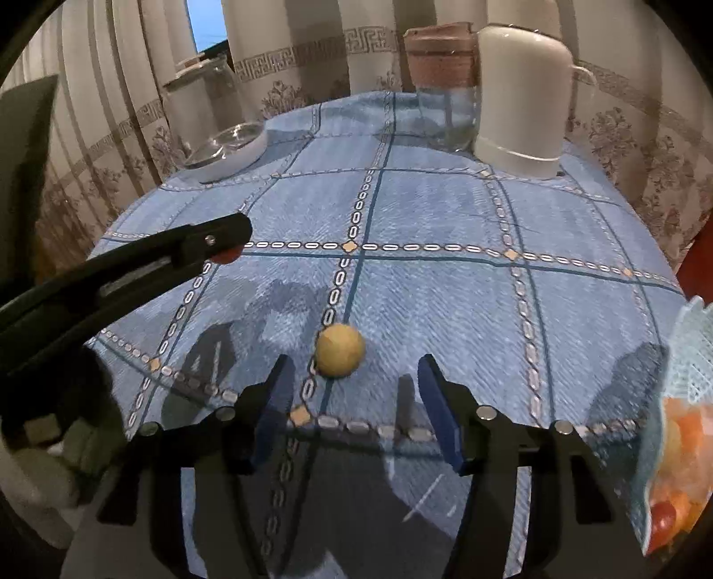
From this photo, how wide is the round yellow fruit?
26 mm

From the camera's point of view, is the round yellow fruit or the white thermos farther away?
the white thermos

